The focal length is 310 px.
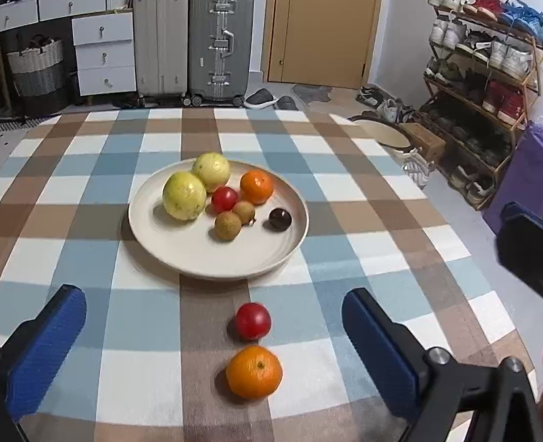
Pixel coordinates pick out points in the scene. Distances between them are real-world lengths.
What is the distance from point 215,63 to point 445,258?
1683 mm

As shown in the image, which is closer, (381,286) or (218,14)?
(381,286)

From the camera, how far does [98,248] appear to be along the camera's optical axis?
310 millimetres

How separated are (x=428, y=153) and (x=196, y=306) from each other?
1563mm

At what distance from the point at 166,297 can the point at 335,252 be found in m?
0.202

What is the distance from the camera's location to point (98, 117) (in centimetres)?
55.2

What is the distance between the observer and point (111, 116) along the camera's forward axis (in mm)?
563

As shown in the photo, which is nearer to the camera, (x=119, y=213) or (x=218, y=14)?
(x=119, y=213)

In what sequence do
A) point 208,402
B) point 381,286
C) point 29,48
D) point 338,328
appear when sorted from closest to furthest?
1. point 208,402
2. point 338,328
3. point 381,286
4. point 29,48

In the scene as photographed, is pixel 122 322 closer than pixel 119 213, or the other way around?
pixel 122 322

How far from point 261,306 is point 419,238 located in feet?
0.892

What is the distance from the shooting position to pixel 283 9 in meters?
2.019

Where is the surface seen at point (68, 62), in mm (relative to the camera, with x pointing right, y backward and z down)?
(-1283, -1501, -1033)

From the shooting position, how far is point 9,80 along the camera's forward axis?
142.2 centimetres

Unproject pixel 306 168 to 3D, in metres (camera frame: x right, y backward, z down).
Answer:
(0.059, -0.504, -0.084)

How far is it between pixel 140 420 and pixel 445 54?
6.963 ft

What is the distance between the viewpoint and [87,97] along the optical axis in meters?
1.652

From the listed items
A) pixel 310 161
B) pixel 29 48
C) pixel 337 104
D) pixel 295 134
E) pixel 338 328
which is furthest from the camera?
pixel 337 104

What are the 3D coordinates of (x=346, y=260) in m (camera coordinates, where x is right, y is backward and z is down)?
(0.090, -0.364, 0.047)

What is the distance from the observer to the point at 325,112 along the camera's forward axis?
6.587 feet

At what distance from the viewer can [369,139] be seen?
634 millimetres

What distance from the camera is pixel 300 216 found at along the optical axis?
1.235ft

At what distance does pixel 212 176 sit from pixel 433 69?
5.755ft
